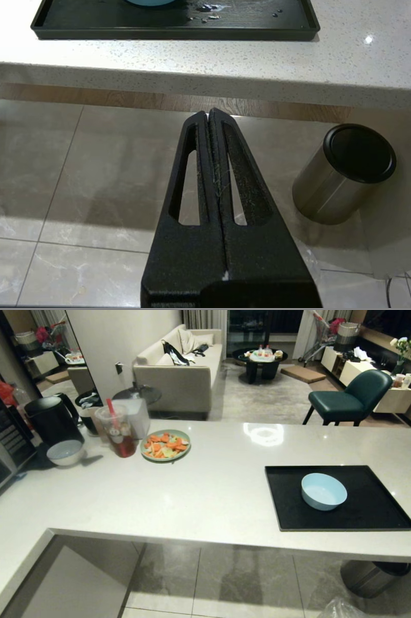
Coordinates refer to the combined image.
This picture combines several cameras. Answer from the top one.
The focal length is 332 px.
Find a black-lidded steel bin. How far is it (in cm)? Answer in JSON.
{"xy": [342, 174], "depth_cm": 92.6}
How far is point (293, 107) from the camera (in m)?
1.472
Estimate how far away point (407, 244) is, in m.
0.896
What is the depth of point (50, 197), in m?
1.208
